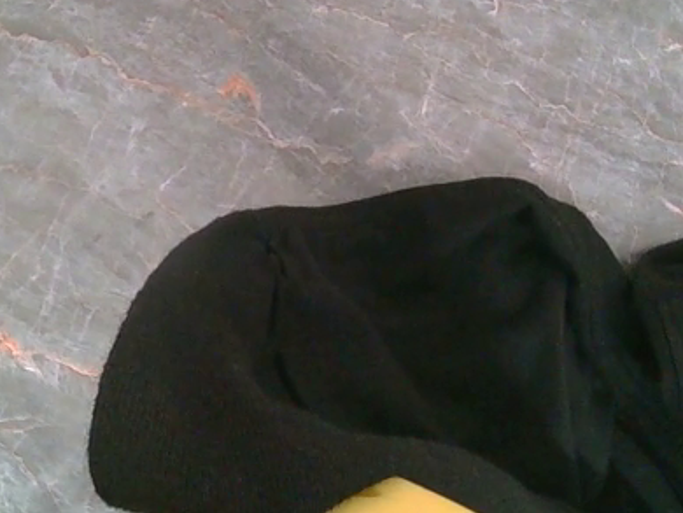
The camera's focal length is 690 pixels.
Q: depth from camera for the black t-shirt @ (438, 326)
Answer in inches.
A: 11.5
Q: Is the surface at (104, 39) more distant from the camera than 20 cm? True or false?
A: True
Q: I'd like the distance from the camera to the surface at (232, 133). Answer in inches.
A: 12.1
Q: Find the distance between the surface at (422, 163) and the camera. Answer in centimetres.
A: 32.6
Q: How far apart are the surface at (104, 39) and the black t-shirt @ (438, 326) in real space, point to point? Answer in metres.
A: 0.193
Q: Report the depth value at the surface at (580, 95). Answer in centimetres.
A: 35.0
